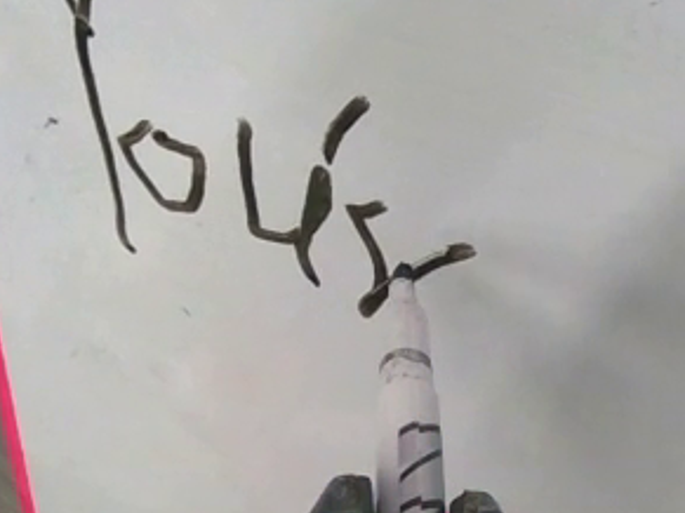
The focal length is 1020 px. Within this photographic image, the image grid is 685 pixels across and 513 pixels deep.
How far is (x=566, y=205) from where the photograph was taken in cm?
18.3

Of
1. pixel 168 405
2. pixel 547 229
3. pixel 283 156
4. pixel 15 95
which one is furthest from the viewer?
pixel 168 405

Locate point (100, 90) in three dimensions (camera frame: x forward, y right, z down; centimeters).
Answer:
(22.6, -5.0, -3.4)

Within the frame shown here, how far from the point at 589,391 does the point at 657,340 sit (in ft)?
0.07

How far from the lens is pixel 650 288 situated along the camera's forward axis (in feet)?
0.60

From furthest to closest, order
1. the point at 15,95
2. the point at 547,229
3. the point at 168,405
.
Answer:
1. the point at 168,405
2. the point at 15,95
3. the point at 547,229

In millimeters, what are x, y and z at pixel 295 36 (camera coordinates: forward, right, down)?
(192, -8, -39)

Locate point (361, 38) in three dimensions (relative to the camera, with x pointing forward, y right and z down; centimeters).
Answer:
(18.6, 0.4, -3.8)

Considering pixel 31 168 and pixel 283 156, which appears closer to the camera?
pixel 283 156

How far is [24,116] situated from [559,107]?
0.13 metres

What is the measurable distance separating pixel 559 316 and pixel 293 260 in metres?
0.06

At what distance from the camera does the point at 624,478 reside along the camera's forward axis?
0.21 metres

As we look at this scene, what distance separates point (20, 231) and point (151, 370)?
4.8cm

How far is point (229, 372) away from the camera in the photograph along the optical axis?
262mm

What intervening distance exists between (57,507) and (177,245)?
0.15 meters

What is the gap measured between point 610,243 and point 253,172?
77 millimetres

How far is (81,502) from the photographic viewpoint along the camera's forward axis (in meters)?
0.34

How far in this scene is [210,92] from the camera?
0.694 feet

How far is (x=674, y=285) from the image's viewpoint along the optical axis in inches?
7.11

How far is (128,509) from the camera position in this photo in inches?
12.91

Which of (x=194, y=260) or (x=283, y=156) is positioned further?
(x=194, y=260)

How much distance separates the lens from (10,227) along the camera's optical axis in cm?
27.1
